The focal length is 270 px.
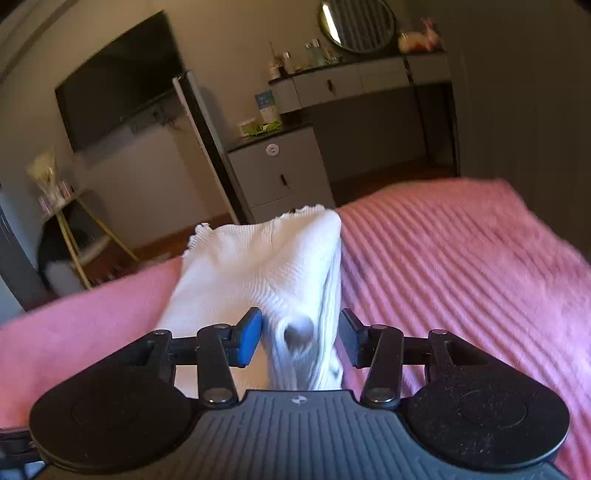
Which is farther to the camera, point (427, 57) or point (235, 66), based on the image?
point (235, 66)

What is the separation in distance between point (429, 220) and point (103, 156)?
6.542 feet

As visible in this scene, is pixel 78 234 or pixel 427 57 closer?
pixel 427 57

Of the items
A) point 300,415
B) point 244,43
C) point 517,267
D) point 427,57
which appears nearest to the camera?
point 300,415

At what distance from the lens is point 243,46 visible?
1170 mm

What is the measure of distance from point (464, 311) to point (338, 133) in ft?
5.004

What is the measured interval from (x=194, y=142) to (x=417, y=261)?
5.384 ft

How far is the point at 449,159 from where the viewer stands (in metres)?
1.400

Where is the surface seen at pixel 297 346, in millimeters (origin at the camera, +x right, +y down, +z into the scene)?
(-1, 48, 130)

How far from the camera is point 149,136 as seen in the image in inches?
57.01

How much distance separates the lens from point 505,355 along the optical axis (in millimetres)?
112

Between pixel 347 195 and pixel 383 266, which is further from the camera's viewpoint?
pixel 347 195

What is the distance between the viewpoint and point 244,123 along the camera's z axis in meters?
1.337

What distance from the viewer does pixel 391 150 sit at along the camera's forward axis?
1.560 metres

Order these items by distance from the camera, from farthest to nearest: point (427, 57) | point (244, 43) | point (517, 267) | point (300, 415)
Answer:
point (244, 43) → point (427, 57) → point (517, 267) → point (300, 415)

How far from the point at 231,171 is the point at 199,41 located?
813 millimetres

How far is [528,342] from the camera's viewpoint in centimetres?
10.9

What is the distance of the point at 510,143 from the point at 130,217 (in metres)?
2.258

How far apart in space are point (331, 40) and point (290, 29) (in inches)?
9.04

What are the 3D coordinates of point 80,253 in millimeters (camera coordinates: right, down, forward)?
(-1591, 27, 1531)

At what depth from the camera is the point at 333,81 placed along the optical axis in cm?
100.9

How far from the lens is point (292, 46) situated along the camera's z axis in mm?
1180

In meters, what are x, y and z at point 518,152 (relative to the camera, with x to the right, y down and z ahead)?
(0.854, -0.382, 0.769)
